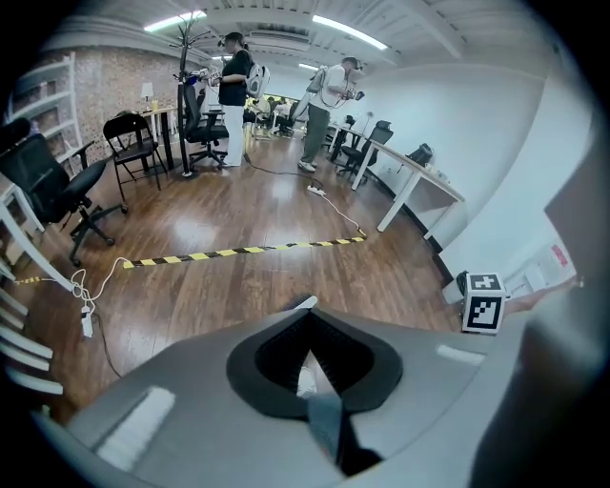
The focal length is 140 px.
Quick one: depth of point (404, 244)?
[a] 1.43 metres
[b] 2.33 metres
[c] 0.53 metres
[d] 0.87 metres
[a]
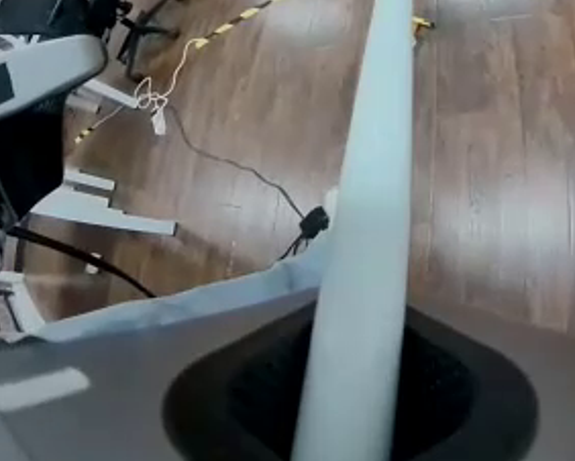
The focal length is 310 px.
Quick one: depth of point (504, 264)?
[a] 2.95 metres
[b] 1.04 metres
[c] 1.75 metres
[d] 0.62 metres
[d]
